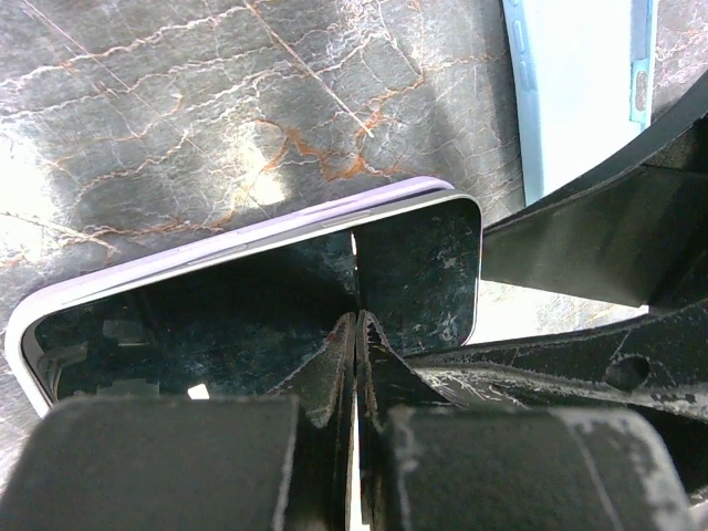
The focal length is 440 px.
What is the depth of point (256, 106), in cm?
12.9
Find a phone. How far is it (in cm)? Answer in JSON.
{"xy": [217, 318], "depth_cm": 13.4}
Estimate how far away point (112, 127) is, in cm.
11.3
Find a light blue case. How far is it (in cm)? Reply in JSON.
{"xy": [581, 54], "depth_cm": 18.3}
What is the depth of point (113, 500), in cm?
3.0
